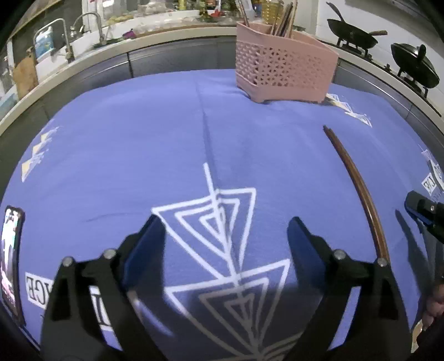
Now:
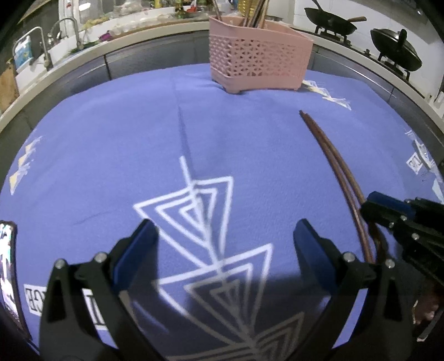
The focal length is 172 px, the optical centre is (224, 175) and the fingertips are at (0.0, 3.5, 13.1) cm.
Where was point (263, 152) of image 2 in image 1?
[287, 166]
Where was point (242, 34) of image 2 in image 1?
[270, 43]
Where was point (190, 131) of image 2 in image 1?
[214, 138]
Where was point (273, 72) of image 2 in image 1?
[299, 84]
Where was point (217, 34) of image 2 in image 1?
[245, 41]
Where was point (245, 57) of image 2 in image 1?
[272, 66]
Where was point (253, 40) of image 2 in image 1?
[280, 50]
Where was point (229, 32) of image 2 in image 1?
[256, 40]
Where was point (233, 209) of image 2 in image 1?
[254, 222]
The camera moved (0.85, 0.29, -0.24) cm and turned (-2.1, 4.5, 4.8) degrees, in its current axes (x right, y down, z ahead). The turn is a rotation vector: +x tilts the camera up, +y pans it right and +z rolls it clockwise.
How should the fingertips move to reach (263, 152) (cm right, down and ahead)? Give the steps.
Same point in image 1: (287, 166)
Lens distortion: small
Corrected for the turn = (287, 166) rotated by (2.1, -4.5, -4.8) degrees = (271, 155)
Disparity in x = 271 − 263 = 8 px, too small to triangulate
Depth by eye ≈ 16.2 cm
Right of the camera = (x − centre x) × depth / focal length = (263 − 224) × 16.2 / 172 = 3.7 cm
Down from the camera = (y − centre y) × depth / focal length = (152 − 175) × 16.2 / 172 = -2.2 cm
From the fingertips = (right, down, depth) − fingertips = (3.7, -2.2, 16.2) − (0.0, 3.5, 13.1) = (3.7, -5.7, 3.1) cm
Between the fingers? no
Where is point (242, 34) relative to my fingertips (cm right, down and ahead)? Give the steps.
Same point in image 1: (270, 43)
Lens distortion: too large to triangulate
Depth by eye ≈ 16.1 cm
Right of the camera ≈ 2.2 cm
Down from the camera ≈ -17.8 cm
From the fingertips = (right, down, depth) − fingertips = (2.2, -17.8, 16.1) − (0.0, 3.5, 13.1) = (2.2, -21.3, 3.0) cm
Between the fingers? no
